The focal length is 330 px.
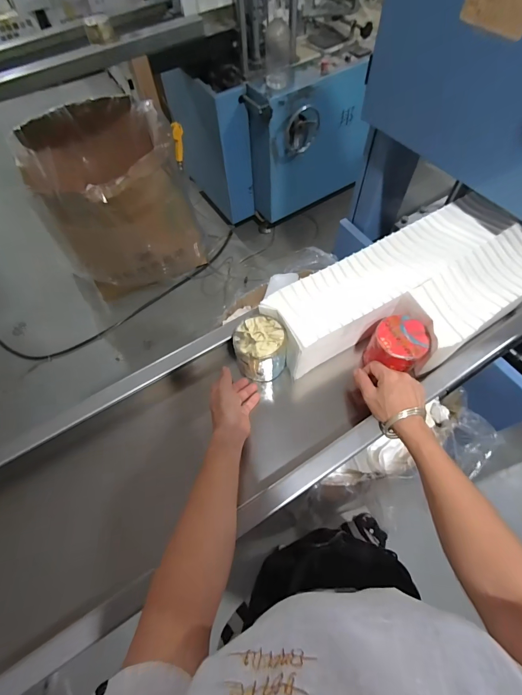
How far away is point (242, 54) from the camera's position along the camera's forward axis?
4.311ft

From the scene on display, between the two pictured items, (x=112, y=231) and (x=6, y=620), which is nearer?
(x=6, y=620)

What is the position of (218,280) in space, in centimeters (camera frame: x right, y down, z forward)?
(-23.7, -37.1, 182.7)

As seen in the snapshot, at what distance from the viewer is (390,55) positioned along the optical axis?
0.572 meters

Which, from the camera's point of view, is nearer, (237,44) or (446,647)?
(446,647)

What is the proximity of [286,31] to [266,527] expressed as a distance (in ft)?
5.871

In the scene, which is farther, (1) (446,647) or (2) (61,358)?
(2) (61,358)

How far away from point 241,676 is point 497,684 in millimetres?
165

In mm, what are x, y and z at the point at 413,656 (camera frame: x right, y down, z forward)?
(105, 213, 227)

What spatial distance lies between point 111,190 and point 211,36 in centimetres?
70.9

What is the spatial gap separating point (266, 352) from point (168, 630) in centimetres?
35.1

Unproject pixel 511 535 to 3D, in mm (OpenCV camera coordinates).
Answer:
(266, 200, 349)

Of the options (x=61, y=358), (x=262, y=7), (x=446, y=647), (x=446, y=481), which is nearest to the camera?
(x=446, y=647)

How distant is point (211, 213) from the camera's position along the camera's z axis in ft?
6.799

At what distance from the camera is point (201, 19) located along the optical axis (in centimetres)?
121.0

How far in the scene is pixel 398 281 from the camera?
56.1 cm

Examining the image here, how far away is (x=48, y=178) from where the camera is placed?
1584mm

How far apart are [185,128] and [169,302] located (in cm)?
89.8

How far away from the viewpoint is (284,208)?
5.807ft

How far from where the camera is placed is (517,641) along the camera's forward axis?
292 millimetres

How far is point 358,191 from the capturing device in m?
0.862

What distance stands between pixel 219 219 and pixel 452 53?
166.8 cm

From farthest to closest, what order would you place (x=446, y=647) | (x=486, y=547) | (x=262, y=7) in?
1. (x=262, y=7)
2. (x=486, y=547)
3. (x=446, y=647)
